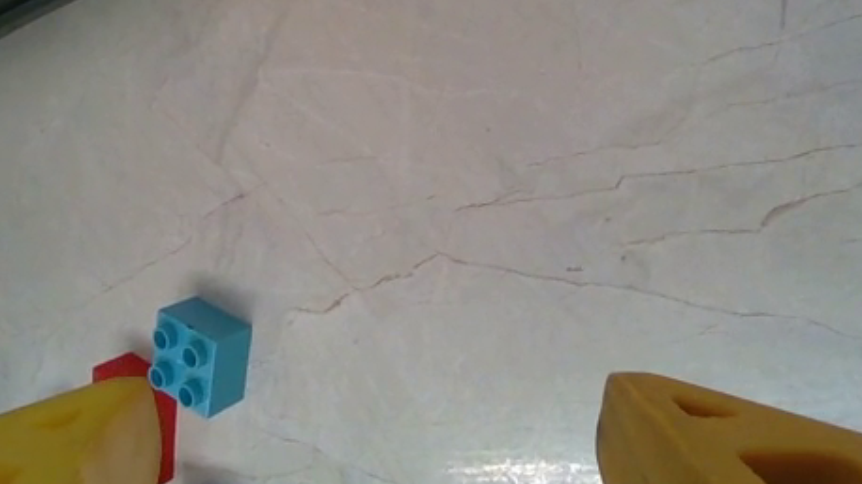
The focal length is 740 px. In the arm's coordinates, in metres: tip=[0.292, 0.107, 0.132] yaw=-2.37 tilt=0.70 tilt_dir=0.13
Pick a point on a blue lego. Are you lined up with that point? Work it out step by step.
Blue lego: at (202, 356)
Spot straight below the gripper: (633, 243)
Offset right in the image ≈ -0.144 m
Offset up in the image ≈ -0.052 m
Image right, in the arm's axes = (cos(yaw), sin(yaw)) = (cos(-2.37), sin(-2.37)) = (-0.717, -0.697)
Image up, in the arm's axes = (-sin(yaw), cos(yaw)) = (0.697, -0.717)
Move = offset right × image right + offset up × image up = -0.144 × (-0.717, -0.697) + (-0.052) × (0.697, -0.717) = (0.067, 0.138) m
New position = tip + move = (0.292, 0.107) + (0.067, 0.138) = (0.359, 0.245) m
Distance to move = √(0.067² + 0.138²) = 0.153 m
Lined up (within 0.02 m)? 0.153 ≥ 0.02, so no
